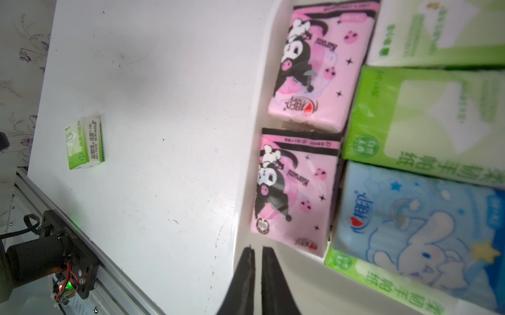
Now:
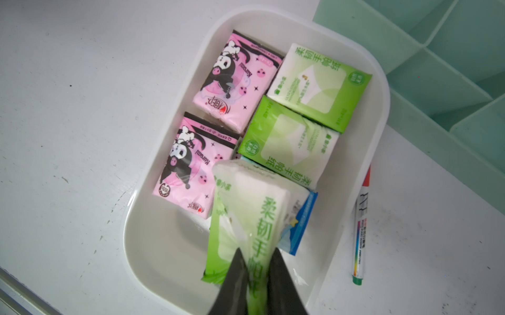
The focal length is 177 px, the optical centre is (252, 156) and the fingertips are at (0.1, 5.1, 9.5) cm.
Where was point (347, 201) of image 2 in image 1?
out of view
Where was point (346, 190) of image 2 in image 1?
out of view
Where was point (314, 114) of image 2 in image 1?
[473, 55]
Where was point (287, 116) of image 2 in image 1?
[416, 80]
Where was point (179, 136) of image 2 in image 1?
[263, 159]
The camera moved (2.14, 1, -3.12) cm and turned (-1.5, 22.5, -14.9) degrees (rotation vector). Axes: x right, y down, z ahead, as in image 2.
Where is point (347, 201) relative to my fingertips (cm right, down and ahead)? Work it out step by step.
Same point in image 1: out of view, so can't triangulate
Estimated depth ≈ 14.0 cm
Right of the camera ≈ 7.5 cm
Down from the camera ≈ 3.3 cm
From the fingertips = (right, down, depth) - fingertips = (7.5, 3.3, 14.0) - (0.1, 5.1, 9.5) = (7.4, -1.8, 4.5) cm
Would closing now pinch that exact spot? no
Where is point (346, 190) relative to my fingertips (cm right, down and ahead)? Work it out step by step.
Same point in image 1: out of view, so can't triangulate
Estimated depth ≈ 14.3 cm
Right of the camera = (x - centre x) * depth / focal length = (346 - 252) * 14.3 / 177 = 7.6 cm
Down from the camera = (y - centre y) * depth / focal length = (190 - 156) * 14.3 / 177 = 2.7 cm
From the fingertips = (right, down, depth) - fingertips = (7.6, 2.7, 14.3) - (0.1, 5.1, 9.5) = (7.5, -2.4, 4.8) cm
Would closing now pinch that exact spot? no
